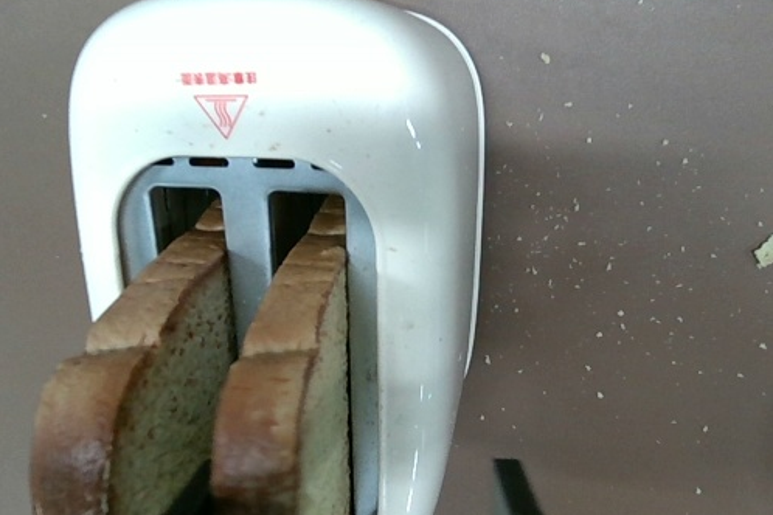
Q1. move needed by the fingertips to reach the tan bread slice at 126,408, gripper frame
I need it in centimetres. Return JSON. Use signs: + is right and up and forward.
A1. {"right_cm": -5.6, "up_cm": 2.7, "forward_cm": -1.7}

